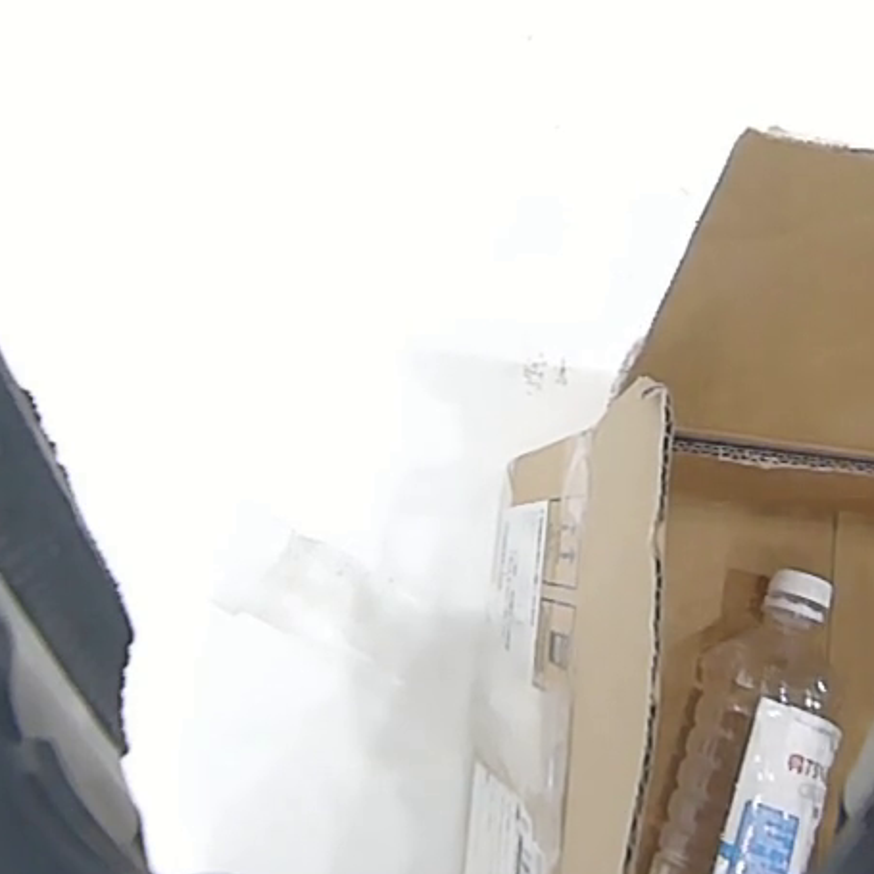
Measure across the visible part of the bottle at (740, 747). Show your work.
True size ≈ 6.4 cm
Endpoints: (688, 734), (828, 769)
Apparent size = √((828 − 688)² + (769 − 734)²) = 144 px
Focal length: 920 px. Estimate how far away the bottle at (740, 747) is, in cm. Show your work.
Depth = focal length × true size ÷ apparent size = 920 × 6.4 ÷ 144 = 40.9 cm
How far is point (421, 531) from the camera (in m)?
0.458
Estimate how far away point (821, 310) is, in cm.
27.7
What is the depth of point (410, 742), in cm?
43.9
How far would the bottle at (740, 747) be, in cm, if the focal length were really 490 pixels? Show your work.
Depth = focal length × true size ÷ apparent size = 490 × 6.4 ÷ 144 = 21.8 cm
